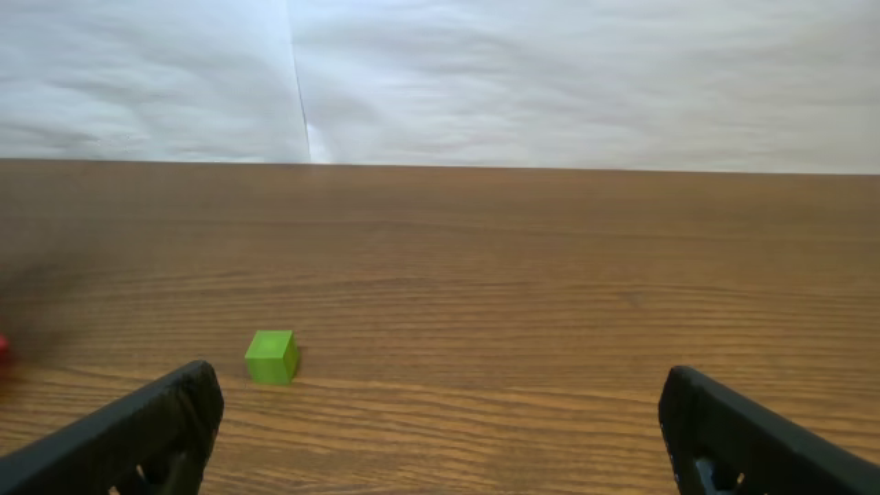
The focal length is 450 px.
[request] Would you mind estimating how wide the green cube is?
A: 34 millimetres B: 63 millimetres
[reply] A
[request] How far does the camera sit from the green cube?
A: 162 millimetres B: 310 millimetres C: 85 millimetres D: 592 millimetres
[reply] B
